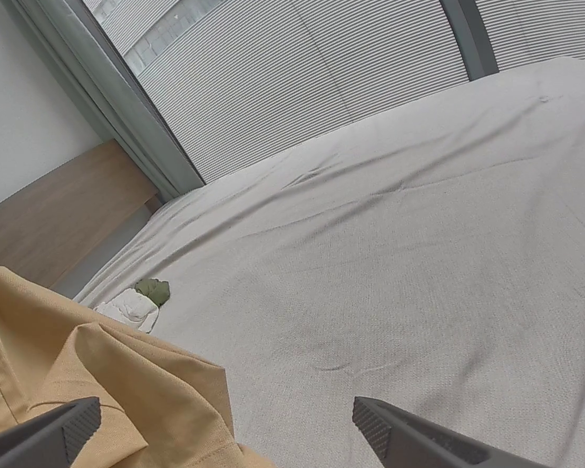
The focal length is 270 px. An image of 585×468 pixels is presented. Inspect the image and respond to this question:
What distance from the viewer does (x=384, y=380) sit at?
210 millimetres

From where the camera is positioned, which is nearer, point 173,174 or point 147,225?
point 147,225

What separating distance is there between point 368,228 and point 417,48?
0.999 meters

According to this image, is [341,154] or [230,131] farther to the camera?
[230,131]

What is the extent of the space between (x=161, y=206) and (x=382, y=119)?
1.160m

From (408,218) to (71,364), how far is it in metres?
0.403

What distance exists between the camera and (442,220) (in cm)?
34.8

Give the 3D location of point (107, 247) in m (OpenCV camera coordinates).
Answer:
(-0.850, 0.047, 1.079)

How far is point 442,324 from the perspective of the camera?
0.230 meters

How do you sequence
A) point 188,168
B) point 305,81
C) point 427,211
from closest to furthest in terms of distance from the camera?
point 427,211
point 305,81
point 188,168

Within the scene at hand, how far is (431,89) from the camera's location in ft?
3.383

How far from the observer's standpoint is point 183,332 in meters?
0.384

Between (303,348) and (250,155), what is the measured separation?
1.167m

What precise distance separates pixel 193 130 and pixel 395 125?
0.969 m

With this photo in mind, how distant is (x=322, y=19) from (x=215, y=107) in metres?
0.611

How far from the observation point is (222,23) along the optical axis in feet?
3.320

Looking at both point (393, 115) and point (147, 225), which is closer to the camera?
point (393, 115)

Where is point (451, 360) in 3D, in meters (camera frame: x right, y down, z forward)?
(0.134, 0.096, 0.198)

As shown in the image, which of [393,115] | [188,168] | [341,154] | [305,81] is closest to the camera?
[341,154]

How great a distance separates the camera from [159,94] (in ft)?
3.969

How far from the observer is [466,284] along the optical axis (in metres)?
0.254

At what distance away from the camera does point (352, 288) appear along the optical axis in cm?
31.9

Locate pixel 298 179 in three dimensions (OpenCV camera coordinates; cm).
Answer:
(1.6, -14.1, 72.2)
